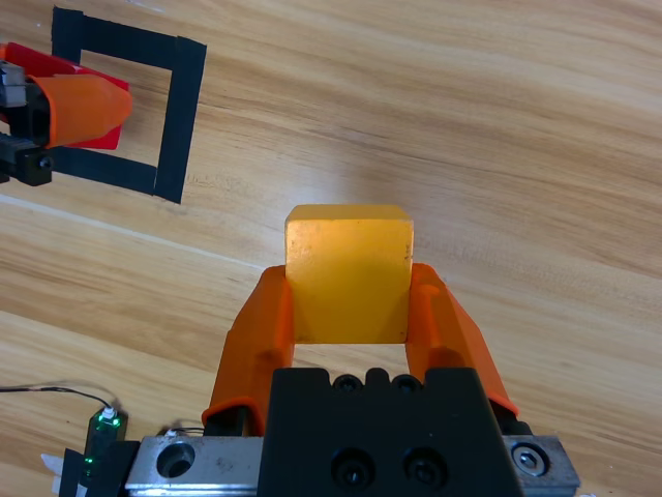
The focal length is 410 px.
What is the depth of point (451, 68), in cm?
23.8
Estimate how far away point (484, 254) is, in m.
0.262
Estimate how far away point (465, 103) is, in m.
0.242
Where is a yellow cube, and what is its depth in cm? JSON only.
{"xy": [348, 253], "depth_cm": 12.6}
